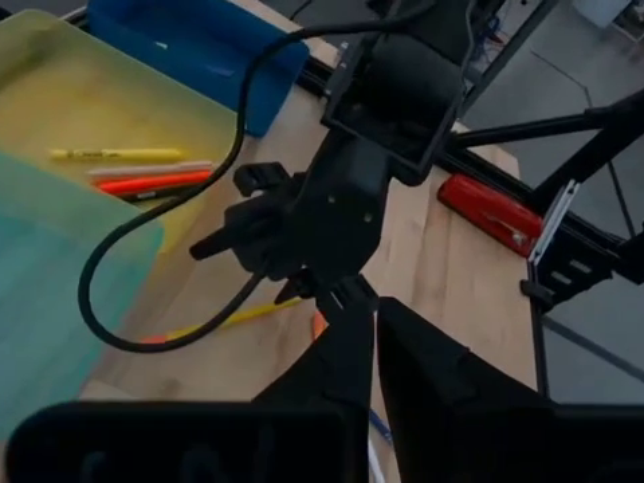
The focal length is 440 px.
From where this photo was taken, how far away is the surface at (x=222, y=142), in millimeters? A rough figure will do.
556 millimeters.

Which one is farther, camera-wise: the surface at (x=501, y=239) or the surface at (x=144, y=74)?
The surface at (x=501, y=239).

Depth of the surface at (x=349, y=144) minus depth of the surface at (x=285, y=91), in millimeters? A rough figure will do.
-359 millimeters.

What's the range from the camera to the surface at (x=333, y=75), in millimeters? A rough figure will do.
751 millimeters.

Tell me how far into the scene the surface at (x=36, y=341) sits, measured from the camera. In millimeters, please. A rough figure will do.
348 millimeters.

